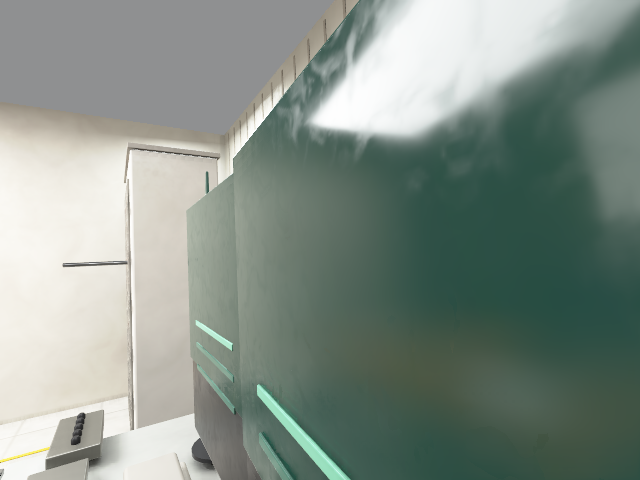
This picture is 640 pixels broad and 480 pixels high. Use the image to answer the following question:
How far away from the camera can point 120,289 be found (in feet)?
11.706

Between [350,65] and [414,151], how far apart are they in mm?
78

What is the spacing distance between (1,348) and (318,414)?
13.611 ft

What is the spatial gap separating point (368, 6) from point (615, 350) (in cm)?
18.1

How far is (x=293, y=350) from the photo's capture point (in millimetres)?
273

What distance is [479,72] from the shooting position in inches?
4.61

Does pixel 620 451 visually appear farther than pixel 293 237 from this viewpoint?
No

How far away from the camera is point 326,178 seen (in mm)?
217

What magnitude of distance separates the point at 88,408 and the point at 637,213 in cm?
430.6

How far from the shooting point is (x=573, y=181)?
0.302 feet

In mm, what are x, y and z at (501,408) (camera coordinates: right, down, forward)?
(61, 57, 112)

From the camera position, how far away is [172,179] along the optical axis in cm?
222.3

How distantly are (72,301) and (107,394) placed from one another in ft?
3.369

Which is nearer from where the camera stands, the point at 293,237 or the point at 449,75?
the point at 449,75

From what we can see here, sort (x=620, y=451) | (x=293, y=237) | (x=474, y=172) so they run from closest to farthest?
(x=620, y=451)
(x=474, y=172)
(x=293, y=237)

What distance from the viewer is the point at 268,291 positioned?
326 mm

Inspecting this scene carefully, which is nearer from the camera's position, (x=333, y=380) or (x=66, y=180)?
(x=333, y=380)

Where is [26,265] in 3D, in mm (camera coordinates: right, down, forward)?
(-2807, 244, 3182)

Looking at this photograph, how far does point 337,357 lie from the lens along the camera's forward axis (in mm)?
209

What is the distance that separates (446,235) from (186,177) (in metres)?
2.384

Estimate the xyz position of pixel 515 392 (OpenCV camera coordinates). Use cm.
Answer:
(6.3, 4.9, 10.8)

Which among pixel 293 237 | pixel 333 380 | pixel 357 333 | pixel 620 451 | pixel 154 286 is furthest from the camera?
pixel 154 286

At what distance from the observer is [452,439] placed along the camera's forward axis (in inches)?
5.15
